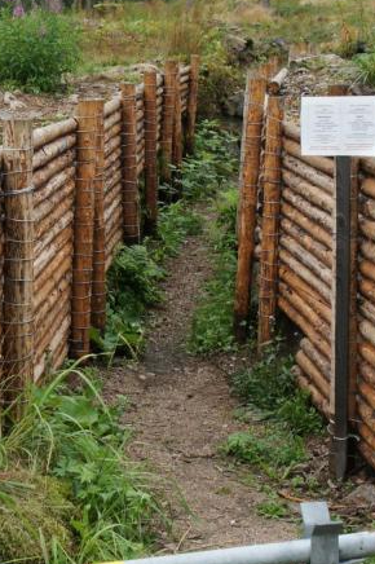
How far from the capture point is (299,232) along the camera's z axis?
6.97m

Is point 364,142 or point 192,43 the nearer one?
point 364,142

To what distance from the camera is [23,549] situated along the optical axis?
383 cm

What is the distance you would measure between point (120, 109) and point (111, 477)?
5.20 metres

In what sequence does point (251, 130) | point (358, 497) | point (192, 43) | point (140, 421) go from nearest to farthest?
1. point (358, 497)
2. point (140, 421)
3. point (251, 130)
4. point (192, 43)

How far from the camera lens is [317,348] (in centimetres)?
634

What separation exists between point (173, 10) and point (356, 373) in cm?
1308

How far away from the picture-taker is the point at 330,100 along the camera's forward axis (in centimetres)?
534

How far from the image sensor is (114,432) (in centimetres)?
552

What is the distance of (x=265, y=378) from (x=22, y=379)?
7.38 ft

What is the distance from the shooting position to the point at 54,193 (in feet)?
19.8

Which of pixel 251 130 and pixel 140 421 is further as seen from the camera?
pixel 251 130

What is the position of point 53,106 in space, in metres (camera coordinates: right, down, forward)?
(-1.34, -1.76, 10.23)

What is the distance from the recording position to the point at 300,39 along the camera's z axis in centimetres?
1819

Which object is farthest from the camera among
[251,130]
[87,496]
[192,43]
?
[192,43]

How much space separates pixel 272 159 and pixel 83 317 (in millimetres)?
1801

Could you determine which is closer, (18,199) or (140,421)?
(18,199)

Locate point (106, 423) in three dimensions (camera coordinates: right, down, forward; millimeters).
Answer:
(-425, 744, 5391)

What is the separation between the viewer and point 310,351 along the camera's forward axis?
21.3 feet

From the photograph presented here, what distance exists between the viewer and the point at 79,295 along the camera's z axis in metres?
6.92

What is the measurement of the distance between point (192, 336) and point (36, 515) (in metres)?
4.14

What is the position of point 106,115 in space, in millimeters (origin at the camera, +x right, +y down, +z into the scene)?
(-662, -1360, 8381)

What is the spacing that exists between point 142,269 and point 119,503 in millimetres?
4539
